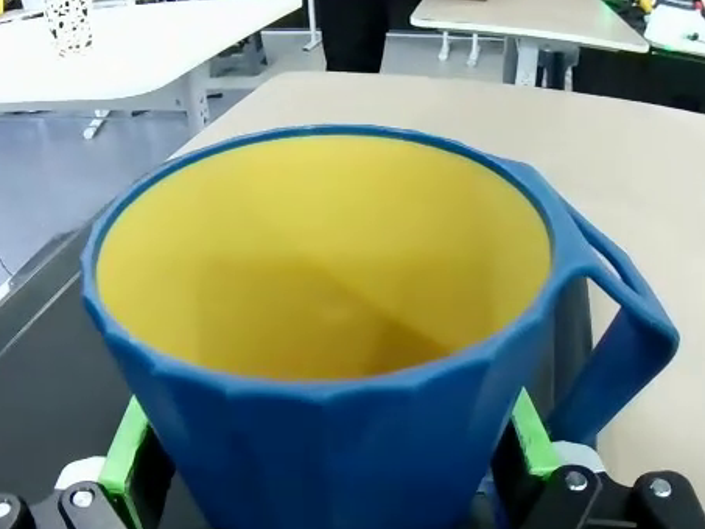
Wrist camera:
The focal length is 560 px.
Q: Depth of the spot at pixel (291, 24) from the viewer?
[A] 1.98 meters
[B] 4.23 meters
A: B
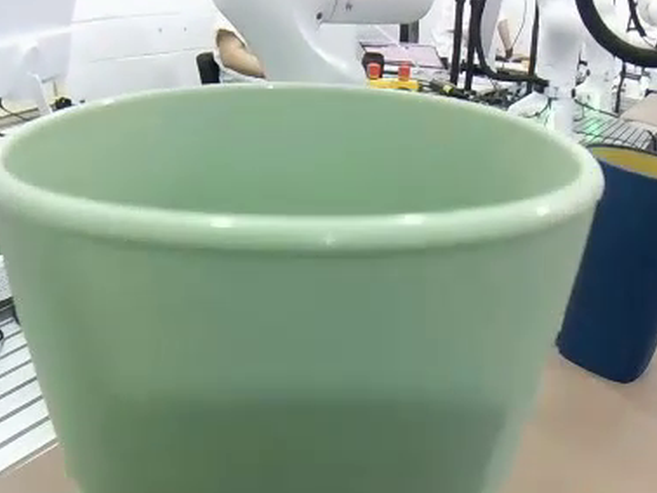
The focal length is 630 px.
Q: Depth of the spot at pixel (192, 179) from the viewer?
[A] 0.12 meters
[B] 0.18 meters
[C] 0.08 meters
A: A
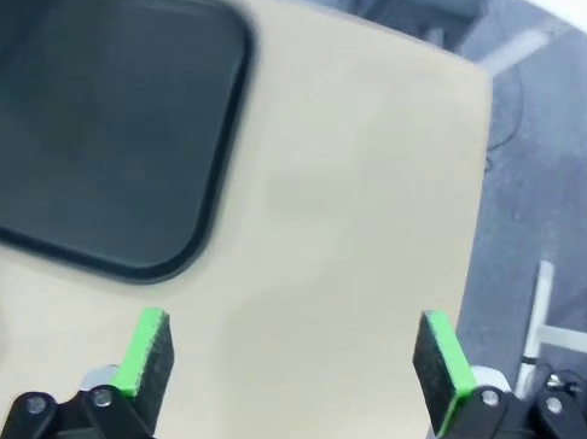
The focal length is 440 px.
Q: Depth of the spot at pixel (326, 168) from the viewer?
[A] 0.55 meters
[B] 0.25 meters
[C] 0.37 meters
A: C
